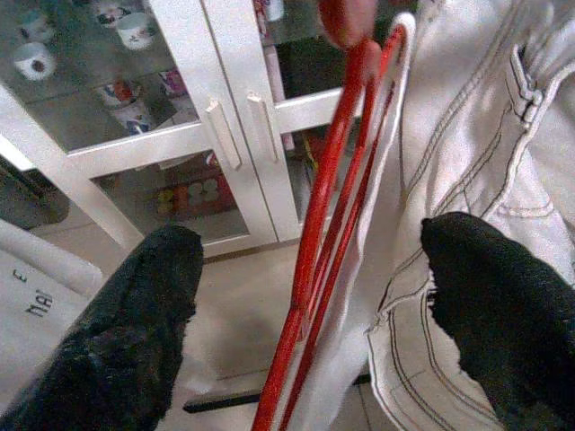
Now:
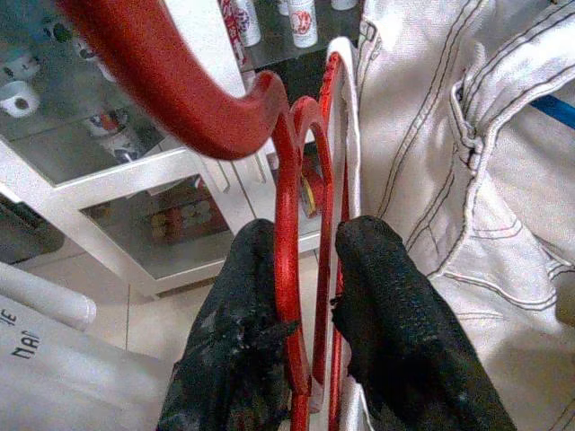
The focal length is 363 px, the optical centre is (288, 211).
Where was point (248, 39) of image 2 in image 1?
[271, 14]
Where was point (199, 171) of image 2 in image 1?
[213, 146]
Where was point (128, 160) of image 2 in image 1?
[139, 132]
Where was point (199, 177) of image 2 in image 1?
[211, 152]
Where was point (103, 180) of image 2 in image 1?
[115, 150]
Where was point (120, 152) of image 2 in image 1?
[132, 123]
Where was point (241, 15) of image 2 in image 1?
out of view
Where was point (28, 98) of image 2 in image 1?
[44, 61]
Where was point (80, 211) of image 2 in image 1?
[90, 180]
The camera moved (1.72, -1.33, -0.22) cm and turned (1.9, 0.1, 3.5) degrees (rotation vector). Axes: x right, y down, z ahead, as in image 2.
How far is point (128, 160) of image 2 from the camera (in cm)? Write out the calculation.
Match in image 1: (139, 132)
Lens distortion: small
Corrected for the turn = (139, 132) rotated by (-1.9, -0.1, -3.5) degrees = (135, 154)
Disparity in x = 135 − 128 = 7 px, too small to triangulate
Depth by eye ≈ 72.1 cm
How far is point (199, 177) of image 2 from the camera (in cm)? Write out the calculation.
Match in image 1: (211, 152)
Lens distortion: small
Corrected for the turn = (211, 152) rotated by (-1.9, -0.1, -3.5) degrees = (208, 169)
Disparity in x = 208 − 199 = 9 px, too small to triangulate
Depth by eye ≈ 73.7 cm
